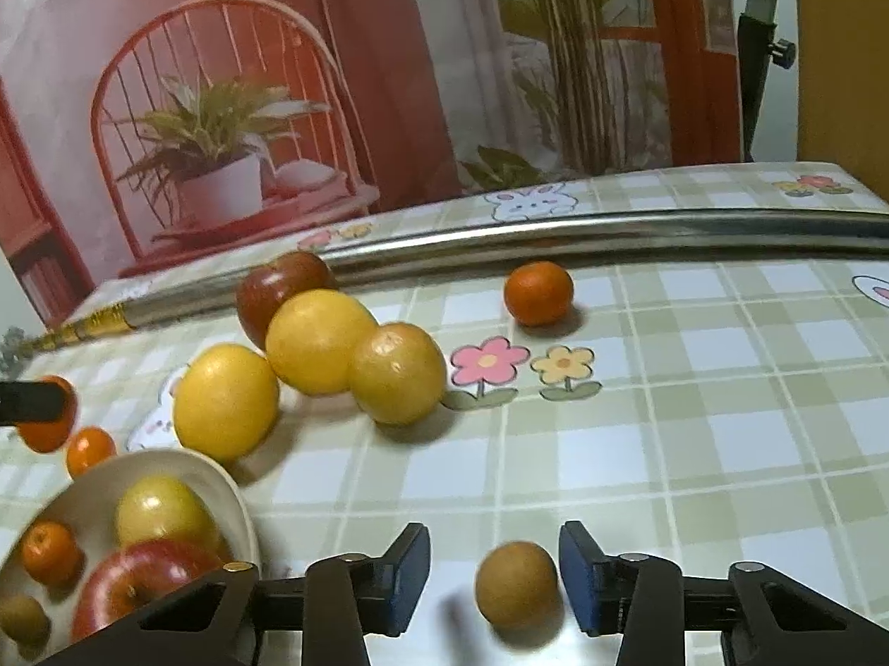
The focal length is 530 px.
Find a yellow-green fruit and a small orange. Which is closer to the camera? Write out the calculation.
Yellow-green fruit: at (398, 371), depth ≈ 22.8 cm
Small orange: at (540, 287), depth ≈ 26.8 cm
Depths: 22.8 < 26.8
Closer: yellow-green fruit
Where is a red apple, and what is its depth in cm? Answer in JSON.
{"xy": [144, 571], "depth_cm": 13.9}
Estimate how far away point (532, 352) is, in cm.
27.3
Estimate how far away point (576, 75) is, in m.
0.54
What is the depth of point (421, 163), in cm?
63.1
